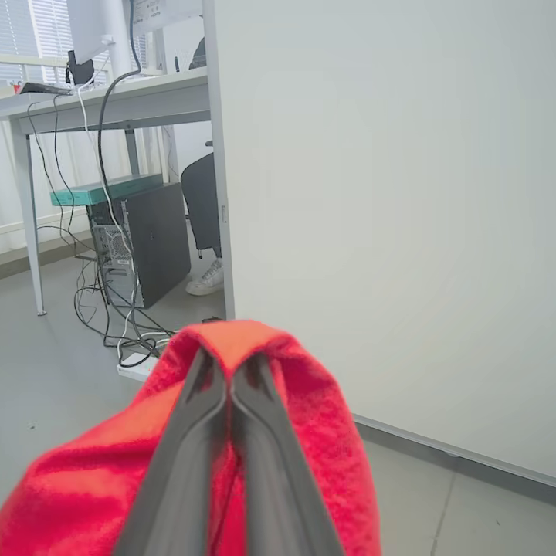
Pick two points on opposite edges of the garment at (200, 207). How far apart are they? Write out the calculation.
Real span ≈ 35.9 cm
Endpoints: (196, 160), (204, 249)
Span in pixels = √((204 − 196)² + (249 − 160)²) = 89 px
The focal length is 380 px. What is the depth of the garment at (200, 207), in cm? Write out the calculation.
Depth = focal length × real span ÷ span in pixels = 380 × 35.9 ÷ 89 = 153.3 cm
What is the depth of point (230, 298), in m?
0.886
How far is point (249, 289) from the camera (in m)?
0.849
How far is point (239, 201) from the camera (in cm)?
77.5
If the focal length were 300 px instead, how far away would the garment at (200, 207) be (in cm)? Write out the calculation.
Depth = focal length × real span ÷ span in pixels = 300 × 35.9 ÷ 89 = 121.0 cm
